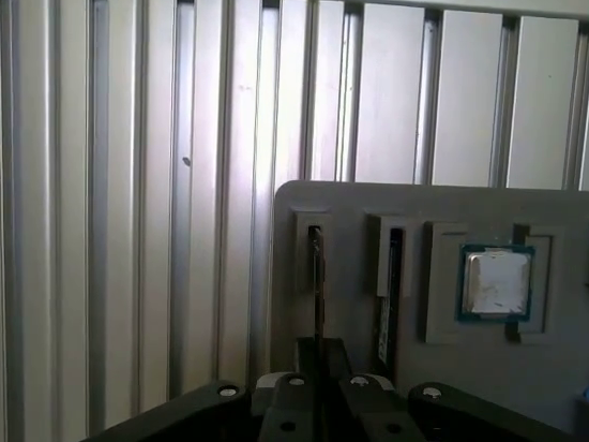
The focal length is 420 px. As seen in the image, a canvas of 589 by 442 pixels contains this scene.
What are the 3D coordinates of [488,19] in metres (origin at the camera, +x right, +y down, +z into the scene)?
(0.095, -0.098, 0.209)

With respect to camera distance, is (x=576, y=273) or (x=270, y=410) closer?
(x=270, y=410)

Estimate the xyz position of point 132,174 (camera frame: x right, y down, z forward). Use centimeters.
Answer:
(-7.7, -2.2, 20.1)

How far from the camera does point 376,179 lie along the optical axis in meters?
0.21

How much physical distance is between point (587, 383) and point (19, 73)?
0.32 metres

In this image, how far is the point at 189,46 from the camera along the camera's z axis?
0.660ft

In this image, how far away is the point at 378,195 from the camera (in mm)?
202

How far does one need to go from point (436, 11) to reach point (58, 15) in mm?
179

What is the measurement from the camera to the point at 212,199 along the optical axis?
204 mm

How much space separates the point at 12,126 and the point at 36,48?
0.123 ft

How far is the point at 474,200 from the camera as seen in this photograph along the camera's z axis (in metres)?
0.20

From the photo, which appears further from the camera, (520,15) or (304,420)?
(520,15)

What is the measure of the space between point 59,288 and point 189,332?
0.216 feet

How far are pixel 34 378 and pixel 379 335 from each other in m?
0.17

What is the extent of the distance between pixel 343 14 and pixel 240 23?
49 mm

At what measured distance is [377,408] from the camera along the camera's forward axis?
10.0cm

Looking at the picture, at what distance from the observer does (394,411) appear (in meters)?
0.10

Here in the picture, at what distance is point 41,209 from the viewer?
198mm

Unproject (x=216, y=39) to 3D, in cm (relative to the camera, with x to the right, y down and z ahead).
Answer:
(-3.7, -8.5, 20.1)

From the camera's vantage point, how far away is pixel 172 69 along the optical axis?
200 millimetres

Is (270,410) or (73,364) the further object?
(73,364)
